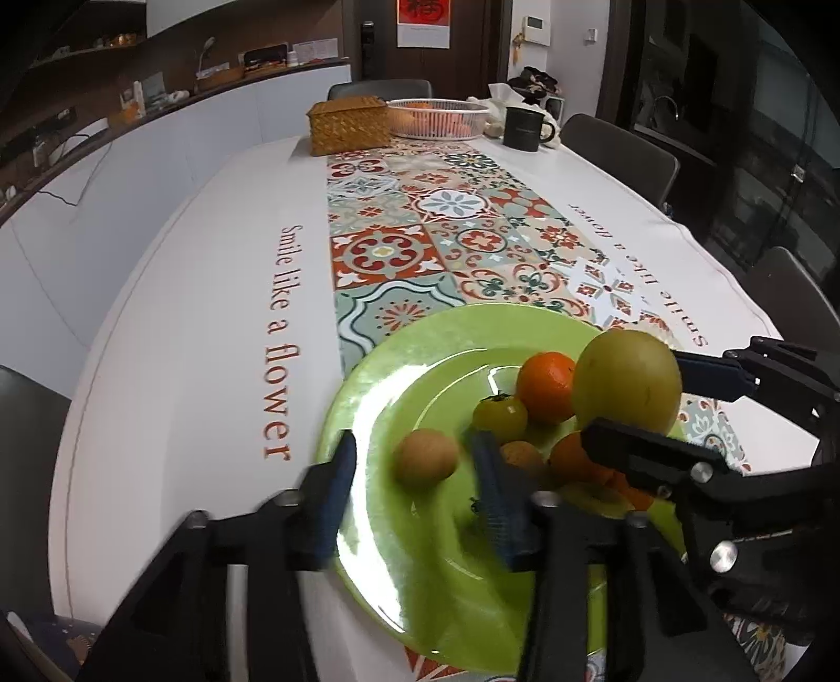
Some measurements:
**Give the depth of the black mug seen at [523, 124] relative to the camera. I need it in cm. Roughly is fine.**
53 centimetres

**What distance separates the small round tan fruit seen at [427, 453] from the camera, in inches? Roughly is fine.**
6 inches

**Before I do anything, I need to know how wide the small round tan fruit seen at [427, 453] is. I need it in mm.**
29 millimetres

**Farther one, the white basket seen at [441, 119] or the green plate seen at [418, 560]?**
the white basket

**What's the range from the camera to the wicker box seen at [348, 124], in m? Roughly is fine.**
0.49 metres

